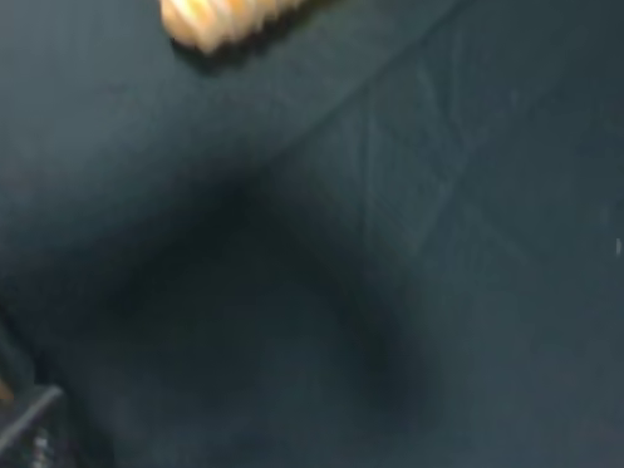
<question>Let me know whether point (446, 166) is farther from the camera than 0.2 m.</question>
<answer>Yes</answer>
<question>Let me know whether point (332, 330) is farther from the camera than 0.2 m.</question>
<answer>Yes</answer>
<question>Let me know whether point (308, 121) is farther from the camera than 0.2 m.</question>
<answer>Yes</answer>
